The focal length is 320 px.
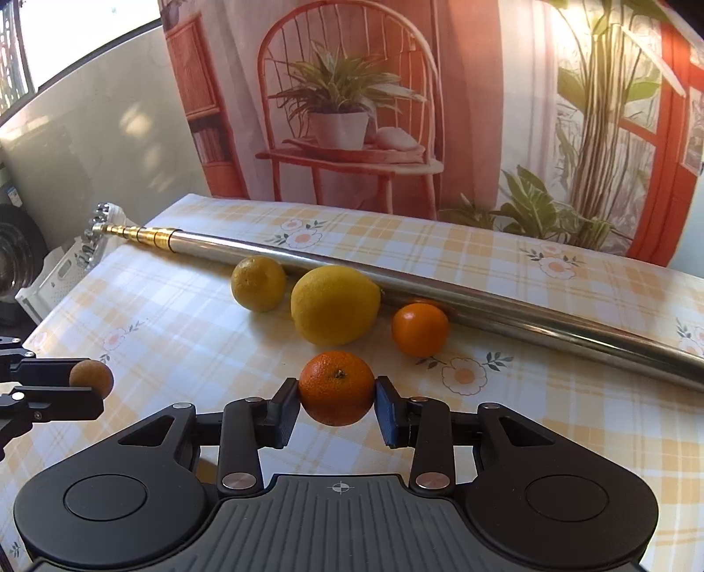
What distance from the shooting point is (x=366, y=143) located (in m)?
0.61

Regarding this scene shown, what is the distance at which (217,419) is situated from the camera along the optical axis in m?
0.09

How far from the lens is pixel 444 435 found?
7.4 cm

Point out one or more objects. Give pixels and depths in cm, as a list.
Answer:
- metal pole (484, 304): 21.2 cm

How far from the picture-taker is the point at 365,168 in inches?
25.54

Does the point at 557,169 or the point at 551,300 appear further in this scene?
the point at 557,169

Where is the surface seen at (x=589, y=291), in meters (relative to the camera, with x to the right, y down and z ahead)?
(0.232, -0.015, 0.238)

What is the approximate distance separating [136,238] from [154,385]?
288 mm

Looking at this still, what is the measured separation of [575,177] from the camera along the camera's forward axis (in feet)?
1.38

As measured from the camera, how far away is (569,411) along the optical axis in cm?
16.7

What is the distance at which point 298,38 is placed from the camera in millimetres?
490

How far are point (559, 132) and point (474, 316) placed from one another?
429mm

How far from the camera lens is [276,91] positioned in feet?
2.00

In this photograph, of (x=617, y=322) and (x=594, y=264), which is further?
(x=594, y=264)

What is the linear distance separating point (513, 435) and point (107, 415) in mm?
283

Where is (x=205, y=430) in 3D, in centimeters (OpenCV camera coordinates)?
(-3.9, 3.6, 8.7)

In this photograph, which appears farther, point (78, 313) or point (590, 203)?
point (590, 203)

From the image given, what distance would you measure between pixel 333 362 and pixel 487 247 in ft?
0.80
